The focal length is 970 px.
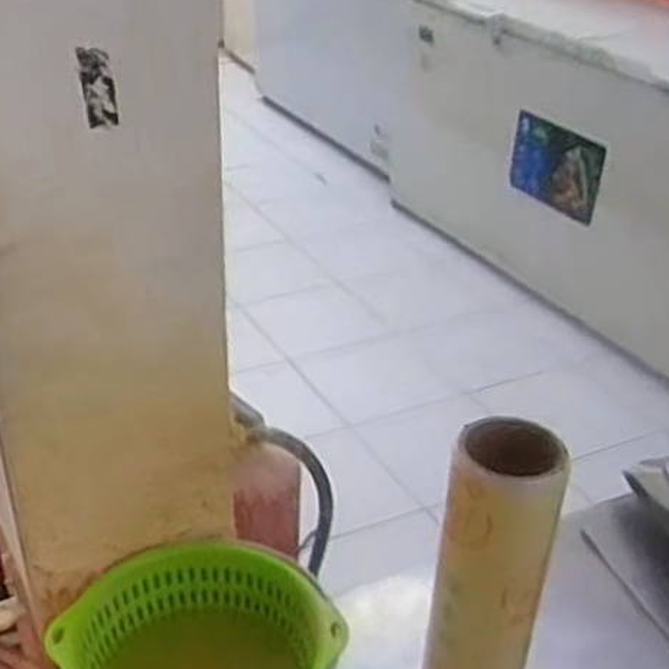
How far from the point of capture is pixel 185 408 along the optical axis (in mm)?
854

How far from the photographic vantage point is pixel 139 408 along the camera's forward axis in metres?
0.83

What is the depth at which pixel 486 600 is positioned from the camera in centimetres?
80.6

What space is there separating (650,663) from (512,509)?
0.39m

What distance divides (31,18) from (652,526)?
3.052 feet

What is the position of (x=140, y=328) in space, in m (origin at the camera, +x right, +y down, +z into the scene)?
(-0.159, -0.004, 0.800)

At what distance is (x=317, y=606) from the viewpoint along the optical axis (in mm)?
846

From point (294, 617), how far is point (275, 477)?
0.21 metres

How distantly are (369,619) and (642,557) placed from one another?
0.37m

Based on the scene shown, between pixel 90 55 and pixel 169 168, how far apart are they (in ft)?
0.32

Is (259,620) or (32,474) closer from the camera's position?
(32,474)

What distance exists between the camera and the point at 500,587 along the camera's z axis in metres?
0.80

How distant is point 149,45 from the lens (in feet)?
2.31

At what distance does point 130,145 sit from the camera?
2.384 feet

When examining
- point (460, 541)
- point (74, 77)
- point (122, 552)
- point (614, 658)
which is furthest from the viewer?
point (614, 658)

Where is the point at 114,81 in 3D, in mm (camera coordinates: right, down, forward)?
(-155, -177, 704)

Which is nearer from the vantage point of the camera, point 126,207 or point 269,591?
point 126,207

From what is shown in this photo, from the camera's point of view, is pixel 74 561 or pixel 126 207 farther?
pixel 74 561

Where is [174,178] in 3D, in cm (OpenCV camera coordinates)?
(-12.2, -11.7, 75.2)

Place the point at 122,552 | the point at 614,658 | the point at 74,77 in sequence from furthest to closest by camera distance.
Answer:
the point at 614,658
the point at 122,552
the point at 74,77

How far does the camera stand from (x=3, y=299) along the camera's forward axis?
2.376 feet

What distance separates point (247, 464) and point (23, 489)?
0.32 meters

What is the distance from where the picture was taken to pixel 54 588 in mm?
869
